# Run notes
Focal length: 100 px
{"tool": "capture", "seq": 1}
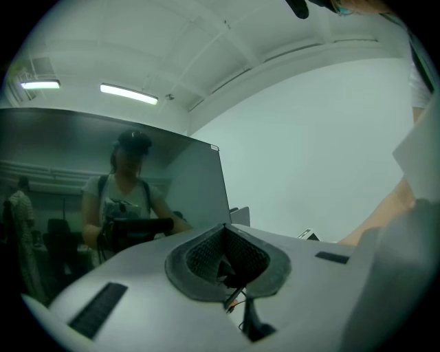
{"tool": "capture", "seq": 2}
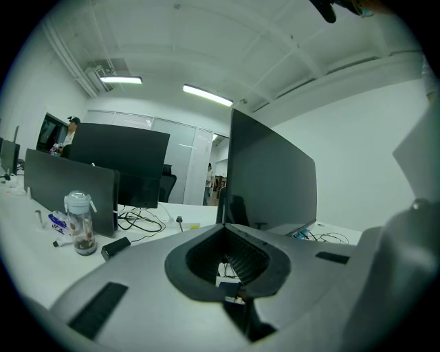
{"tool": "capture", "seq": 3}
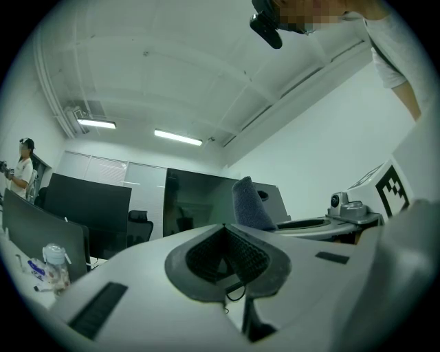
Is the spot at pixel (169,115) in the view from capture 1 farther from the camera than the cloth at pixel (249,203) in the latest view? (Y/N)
Y.

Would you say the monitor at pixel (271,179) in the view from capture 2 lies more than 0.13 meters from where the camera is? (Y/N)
Y.

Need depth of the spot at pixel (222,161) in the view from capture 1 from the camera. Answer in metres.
About 1.82 meters.

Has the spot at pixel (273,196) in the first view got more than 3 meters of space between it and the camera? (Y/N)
N.

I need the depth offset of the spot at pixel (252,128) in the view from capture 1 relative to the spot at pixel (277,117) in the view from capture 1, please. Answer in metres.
About 0.25 meters.

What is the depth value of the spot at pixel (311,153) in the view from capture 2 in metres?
About 1.44 meters.

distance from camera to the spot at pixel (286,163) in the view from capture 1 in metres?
About 1.13 meters.

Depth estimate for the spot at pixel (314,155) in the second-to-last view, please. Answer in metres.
About 1.39 meters.

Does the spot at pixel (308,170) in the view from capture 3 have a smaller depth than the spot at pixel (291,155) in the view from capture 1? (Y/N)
N.

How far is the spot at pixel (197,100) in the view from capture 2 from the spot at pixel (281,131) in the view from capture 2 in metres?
About 2.49 meters.

